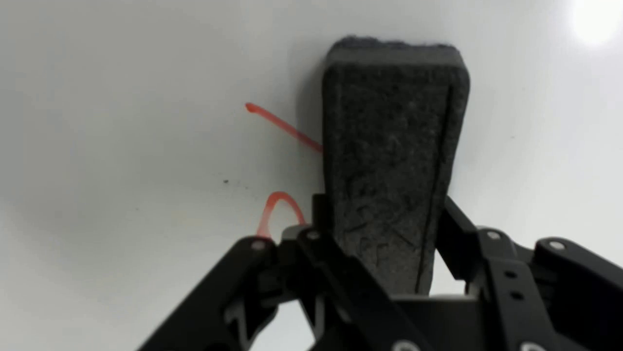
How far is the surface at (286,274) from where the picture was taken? 11.6 centimeters.
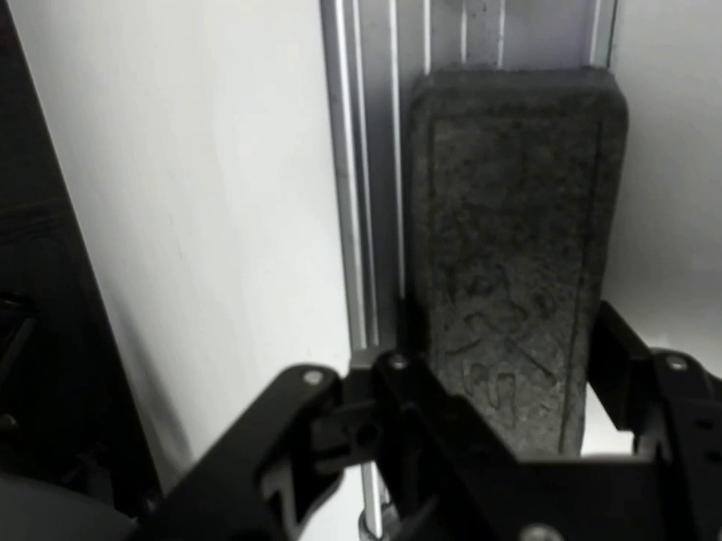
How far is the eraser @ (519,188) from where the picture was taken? 12.6 centimeters.
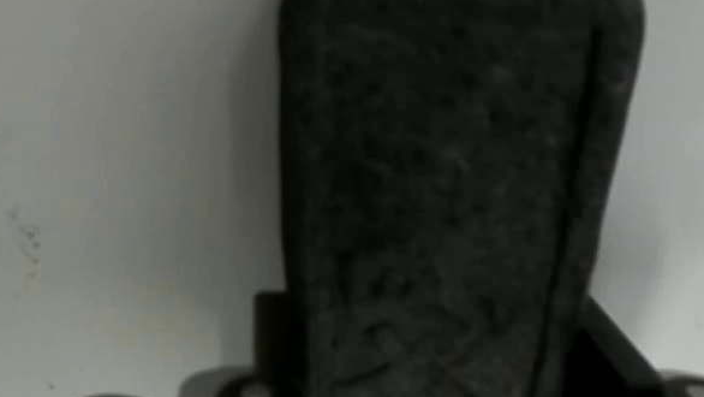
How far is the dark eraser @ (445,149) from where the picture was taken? 13.2 centimeters.
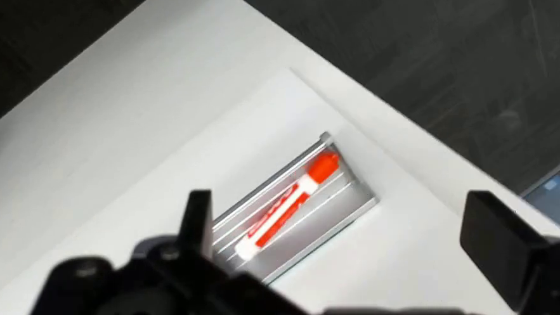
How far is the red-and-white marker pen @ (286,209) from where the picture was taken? 40.8 centimeters.
